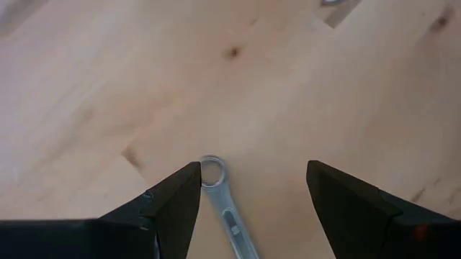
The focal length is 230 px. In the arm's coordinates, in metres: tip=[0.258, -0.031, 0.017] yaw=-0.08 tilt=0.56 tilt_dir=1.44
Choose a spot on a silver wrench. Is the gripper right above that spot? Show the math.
Silver wrench: at (224, 205)
Going straight down, the gripper lands at: (248, 174)
Error right in the image ≈ -0.014 m
Error up in the image ≈ -0.018 m
Image right, in the arm's axes = (cos(yaw), sin(yaw)) = (cos(-0.08), sin(-0.08)) = (0.997, -0.080)
Image up, in the arm's axes = (-sin(yaw), cos(yaw)) = (0.080, 0.997)
Move = error right × image right + error up × image up = -0.014 × (0.997, -0.080) + (-0.018) × (0.080, 0.997) = (-0.015, -0.017) m
Target = tip + move = (0.258, -0.031) + (-0.015, -0.017) = (0.243, -0.048) m
Length of the move = √((-0.015)² + (-0.017)²) = 0.023 m
Lined up (within 0.02 m)? 0.023 ≥ 0.02, so no
